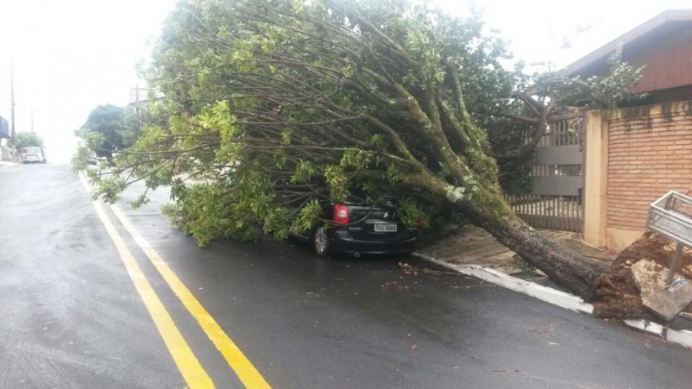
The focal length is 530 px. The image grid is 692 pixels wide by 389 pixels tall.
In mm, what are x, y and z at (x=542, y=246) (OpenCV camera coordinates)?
(2509, 670, 6762)

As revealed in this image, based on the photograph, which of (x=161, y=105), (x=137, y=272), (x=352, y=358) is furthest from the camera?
(x=161, y=105)

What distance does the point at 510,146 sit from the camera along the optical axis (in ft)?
34.5

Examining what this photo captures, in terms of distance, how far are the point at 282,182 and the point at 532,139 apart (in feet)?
15.3

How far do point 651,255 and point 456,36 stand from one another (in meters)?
5.37

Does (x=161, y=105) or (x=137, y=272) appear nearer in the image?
(x=137, y=272)

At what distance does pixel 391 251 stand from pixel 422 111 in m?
2.31

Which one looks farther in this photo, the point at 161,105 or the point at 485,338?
the point at 161,105

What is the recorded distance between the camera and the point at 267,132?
803cm

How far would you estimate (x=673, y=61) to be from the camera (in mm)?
10383

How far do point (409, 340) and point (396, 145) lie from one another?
12.1 feet

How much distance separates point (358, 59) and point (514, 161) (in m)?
4.10

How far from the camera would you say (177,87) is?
8.48m

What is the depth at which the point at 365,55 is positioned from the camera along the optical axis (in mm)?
7828

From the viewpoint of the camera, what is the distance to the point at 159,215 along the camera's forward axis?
13.8 m

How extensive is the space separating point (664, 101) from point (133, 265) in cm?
1037

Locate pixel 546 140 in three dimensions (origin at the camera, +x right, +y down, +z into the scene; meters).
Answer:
(3.72, -1.00, 9.83)

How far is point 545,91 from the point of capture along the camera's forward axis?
35.0ft

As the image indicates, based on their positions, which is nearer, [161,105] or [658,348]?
[658,348]

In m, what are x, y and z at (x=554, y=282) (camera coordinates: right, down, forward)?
(2.65, 1.12, 6.75)

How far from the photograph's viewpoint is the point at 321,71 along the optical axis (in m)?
7.80

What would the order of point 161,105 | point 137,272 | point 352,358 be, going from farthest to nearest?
point 161,105 > point 137,272 > point 352,358

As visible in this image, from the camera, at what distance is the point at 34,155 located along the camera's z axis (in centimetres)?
5600
